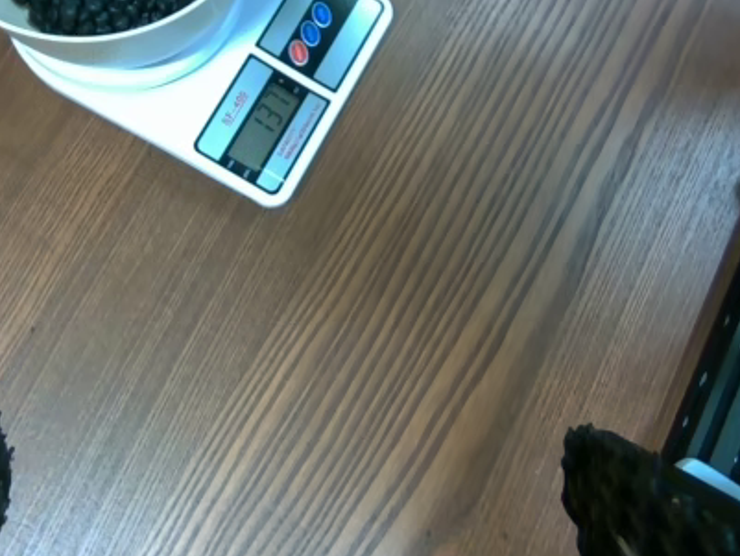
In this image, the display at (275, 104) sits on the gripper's left.
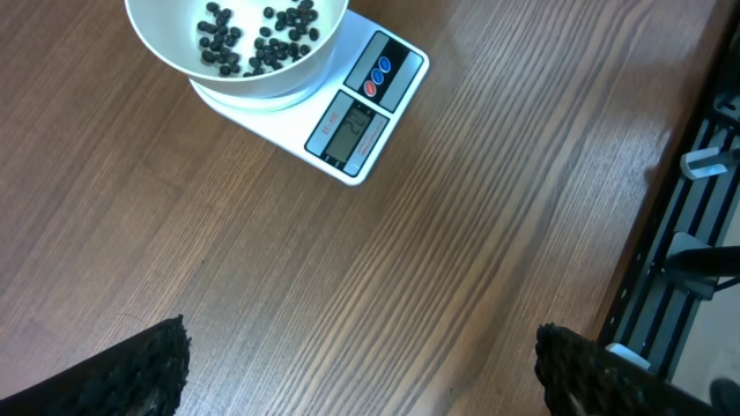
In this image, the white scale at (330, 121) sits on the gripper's left.
